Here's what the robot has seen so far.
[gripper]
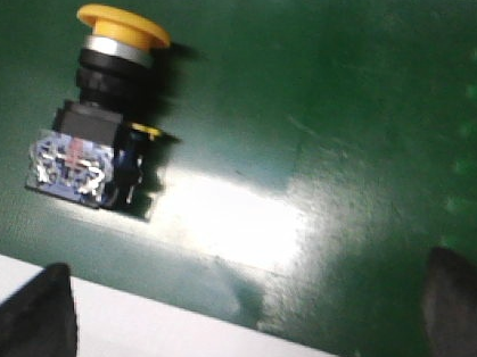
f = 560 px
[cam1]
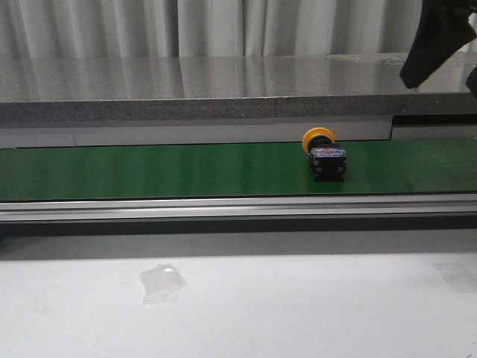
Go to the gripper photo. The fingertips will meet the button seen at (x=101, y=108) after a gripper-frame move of 5.9cm to the left, 0.8cm up and 11.1cm forward.
